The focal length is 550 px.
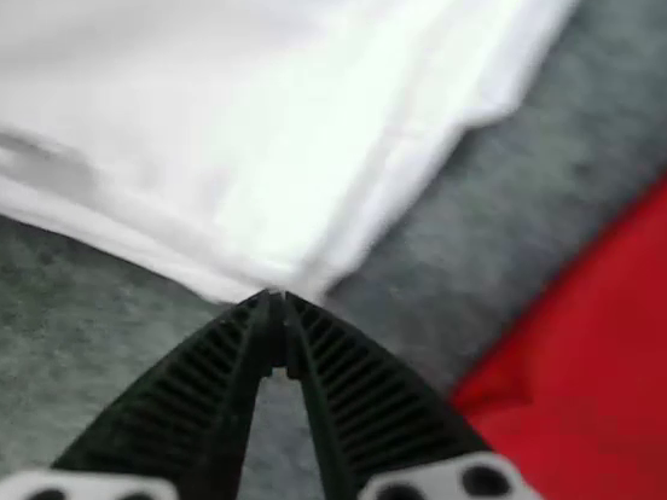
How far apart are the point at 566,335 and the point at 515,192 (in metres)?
0.04

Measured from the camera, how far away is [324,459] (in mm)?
97

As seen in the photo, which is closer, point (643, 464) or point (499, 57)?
point (499, 57)

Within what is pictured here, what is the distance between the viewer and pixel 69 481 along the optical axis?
7.5cm

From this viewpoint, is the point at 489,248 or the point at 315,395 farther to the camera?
the point at 489,248

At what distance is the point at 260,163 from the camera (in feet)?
0.44

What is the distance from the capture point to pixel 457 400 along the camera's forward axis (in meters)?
0.15

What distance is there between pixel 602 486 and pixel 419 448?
0.10 meters

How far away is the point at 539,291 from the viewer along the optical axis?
0.501ft

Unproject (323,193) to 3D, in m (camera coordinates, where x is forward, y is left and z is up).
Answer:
(0.139, 0.003, 0.014)

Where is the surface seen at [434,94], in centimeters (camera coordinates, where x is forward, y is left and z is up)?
(13.3, -2.5, 3.8)

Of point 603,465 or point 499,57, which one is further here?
point 603,465

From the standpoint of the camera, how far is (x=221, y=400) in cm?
9.8

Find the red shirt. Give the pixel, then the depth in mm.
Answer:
[619,362], 147 mm

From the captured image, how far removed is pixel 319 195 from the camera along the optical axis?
139 mm

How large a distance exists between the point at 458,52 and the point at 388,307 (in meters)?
0.07

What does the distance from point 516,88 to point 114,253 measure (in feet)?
0.36

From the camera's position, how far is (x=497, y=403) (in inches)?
5.74
